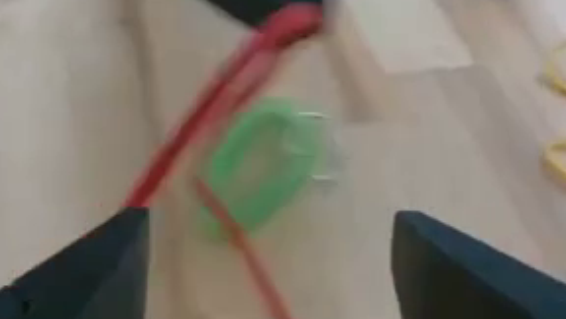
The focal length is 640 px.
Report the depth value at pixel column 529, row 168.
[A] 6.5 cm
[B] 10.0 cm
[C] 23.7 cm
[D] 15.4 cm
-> C
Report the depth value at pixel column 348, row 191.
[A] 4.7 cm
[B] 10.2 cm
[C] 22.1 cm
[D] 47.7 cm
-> C
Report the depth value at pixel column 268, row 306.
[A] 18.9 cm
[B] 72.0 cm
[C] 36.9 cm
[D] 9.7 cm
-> A
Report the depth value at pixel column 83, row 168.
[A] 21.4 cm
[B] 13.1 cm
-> A
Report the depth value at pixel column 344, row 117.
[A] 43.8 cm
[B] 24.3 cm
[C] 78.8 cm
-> B
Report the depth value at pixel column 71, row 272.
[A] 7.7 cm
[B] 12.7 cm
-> A
